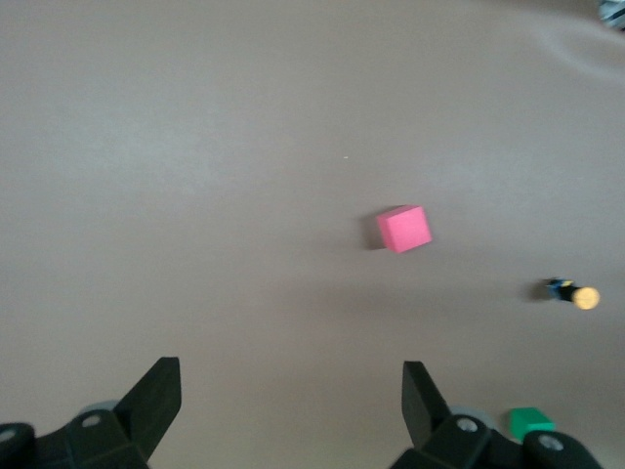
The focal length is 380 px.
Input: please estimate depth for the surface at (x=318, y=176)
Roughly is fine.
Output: Approximately 63cm.
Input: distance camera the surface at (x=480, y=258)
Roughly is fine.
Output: The surface at (x=480, y=258) sits about 68cm away.
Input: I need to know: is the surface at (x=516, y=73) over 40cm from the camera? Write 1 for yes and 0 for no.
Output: 1
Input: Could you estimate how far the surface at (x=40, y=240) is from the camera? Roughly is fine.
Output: It's roughly 60cm from the lens.
